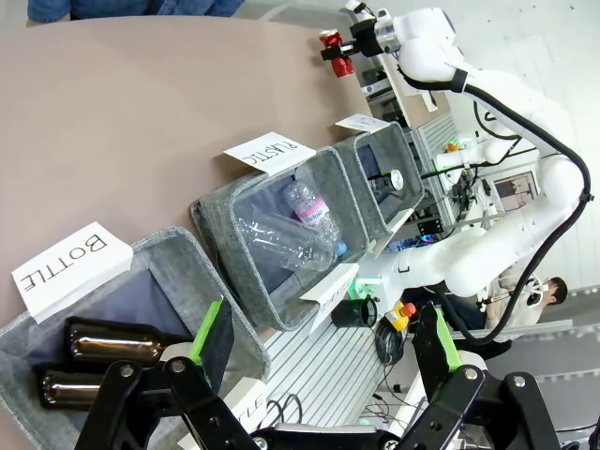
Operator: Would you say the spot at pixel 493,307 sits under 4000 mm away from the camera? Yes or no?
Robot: yes
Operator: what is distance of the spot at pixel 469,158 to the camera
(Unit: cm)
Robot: 176.3 cm
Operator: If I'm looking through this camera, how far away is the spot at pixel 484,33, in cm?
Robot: 241.0 cm
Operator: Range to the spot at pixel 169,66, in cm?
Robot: 49.4 cm
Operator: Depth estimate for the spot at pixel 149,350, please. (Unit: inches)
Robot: 14.4 in
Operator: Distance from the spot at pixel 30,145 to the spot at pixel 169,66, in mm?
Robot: 269 mm
